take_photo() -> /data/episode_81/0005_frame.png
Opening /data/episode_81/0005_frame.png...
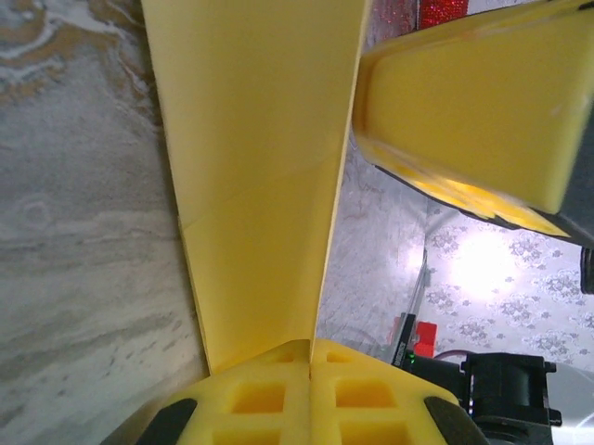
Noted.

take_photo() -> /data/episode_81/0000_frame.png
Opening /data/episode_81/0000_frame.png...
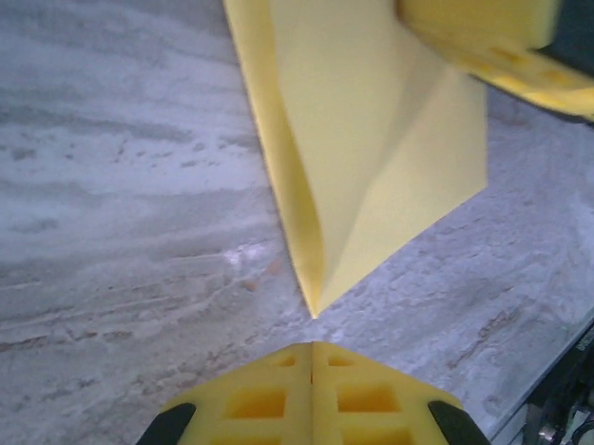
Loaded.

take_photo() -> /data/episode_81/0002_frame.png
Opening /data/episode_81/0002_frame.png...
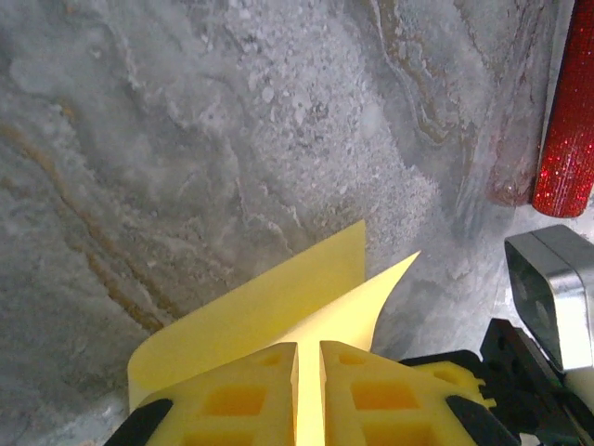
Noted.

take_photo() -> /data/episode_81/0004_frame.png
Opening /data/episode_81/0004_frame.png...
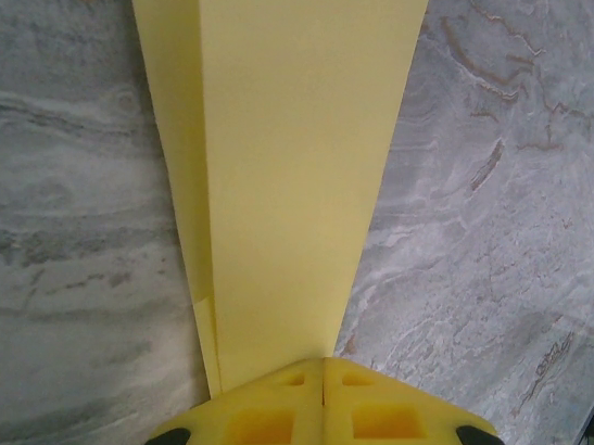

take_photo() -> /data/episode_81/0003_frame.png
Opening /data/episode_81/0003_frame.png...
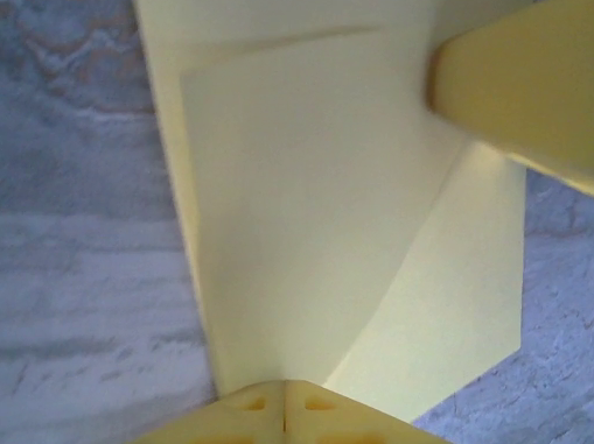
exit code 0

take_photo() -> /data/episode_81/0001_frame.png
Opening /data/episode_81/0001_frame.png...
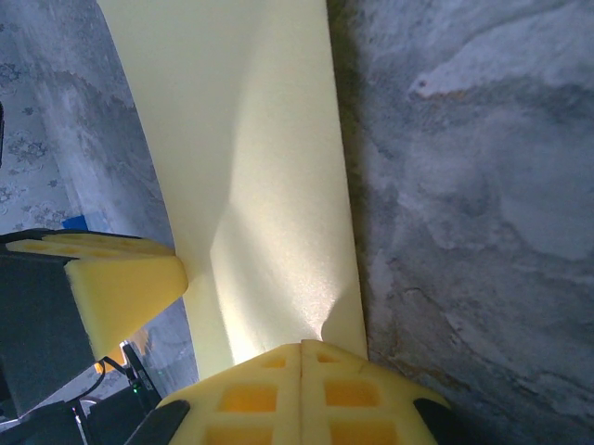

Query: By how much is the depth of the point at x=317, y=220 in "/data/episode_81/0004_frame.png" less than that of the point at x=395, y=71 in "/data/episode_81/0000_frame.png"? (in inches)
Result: 1.2
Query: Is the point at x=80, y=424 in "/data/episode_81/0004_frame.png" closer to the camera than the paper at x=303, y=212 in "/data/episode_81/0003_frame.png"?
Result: yep
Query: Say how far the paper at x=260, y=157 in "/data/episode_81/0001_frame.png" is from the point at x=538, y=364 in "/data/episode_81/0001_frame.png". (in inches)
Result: 2.5
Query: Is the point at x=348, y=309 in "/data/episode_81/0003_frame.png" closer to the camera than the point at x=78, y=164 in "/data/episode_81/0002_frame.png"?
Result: nope
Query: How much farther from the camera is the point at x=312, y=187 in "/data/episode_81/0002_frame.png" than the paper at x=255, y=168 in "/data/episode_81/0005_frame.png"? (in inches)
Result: 1.9
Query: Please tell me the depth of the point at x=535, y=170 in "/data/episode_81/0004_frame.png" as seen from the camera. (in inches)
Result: 6.4
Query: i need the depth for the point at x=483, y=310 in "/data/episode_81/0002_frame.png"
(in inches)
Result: 11.8
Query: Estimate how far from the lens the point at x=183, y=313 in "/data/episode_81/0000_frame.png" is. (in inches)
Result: 3.4
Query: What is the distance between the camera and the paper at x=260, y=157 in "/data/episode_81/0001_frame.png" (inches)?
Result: 3.3
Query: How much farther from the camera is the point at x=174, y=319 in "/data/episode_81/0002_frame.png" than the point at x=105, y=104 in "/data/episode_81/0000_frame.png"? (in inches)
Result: 1.0
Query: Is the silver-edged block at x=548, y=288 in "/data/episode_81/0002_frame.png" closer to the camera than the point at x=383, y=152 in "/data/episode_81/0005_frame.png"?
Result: nope
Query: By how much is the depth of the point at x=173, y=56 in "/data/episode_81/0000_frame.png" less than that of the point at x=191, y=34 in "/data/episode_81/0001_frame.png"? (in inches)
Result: 0.9
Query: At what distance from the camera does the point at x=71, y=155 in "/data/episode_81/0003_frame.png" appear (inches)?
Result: 2.5
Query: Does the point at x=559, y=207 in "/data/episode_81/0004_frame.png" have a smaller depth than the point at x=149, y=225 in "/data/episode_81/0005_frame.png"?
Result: nope
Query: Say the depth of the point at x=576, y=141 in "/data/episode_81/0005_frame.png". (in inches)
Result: 2.4
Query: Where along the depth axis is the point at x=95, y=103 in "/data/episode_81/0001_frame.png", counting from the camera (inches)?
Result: 8.4
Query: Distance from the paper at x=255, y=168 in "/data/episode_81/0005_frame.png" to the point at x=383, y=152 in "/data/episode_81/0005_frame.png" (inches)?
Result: 1.1
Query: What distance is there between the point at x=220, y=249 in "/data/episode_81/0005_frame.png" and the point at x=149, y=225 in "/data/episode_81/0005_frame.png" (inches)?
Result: 0.6
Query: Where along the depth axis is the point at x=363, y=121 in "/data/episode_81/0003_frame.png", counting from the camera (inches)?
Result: 3.6
